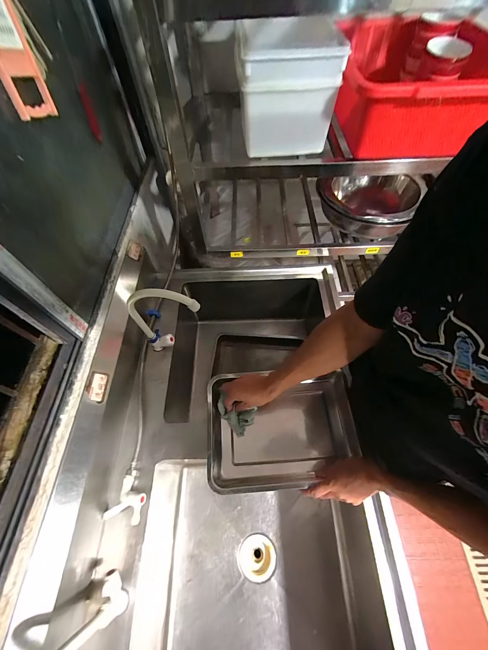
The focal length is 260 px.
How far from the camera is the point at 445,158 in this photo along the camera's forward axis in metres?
0.675

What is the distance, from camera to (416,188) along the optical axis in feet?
2.748

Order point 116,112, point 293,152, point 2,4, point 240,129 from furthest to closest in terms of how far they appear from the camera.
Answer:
point 240,129 → point 116,112 → point 293,152 → point 2,4

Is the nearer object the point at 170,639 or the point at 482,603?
the point at 170,639

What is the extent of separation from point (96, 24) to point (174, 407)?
102.3 centimetres

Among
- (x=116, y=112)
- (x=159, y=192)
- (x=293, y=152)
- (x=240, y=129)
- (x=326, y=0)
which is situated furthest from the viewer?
(x=159, y=192)

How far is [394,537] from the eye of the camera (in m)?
1.171

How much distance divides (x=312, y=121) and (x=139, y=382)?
831mm

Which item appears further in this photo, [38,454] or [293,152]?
[293,152]

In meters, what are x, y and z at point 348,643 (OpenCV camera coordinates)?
(0.277, 0.841, 0.680)

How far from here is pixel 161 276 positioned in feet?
3.200

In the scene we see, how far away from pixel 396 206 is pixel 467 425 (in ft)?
2.868

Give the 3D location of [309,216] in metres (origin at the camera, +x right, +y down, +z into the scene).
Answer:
(0.354, -0.587, 1.392)

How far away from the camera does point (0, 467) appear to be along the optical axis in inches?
20.79

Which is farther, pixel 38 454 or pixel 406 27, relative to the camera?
pixel 406 27

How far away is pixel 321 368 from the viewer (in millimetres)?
476

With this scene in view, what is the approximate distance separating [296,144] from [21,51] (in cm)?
58.5

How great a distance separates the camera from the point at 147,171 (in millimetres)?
1061

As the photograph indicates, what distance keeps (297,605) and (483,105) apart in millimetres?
1329

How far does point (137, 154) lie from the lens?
0.993 metres

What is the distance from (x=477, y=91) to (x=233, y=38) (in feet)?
2.297

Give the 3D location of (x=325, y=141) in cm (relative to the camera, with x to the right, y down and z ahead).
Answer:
(21.6, -48.7, 68.6)

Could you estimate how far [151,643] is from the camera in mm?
664
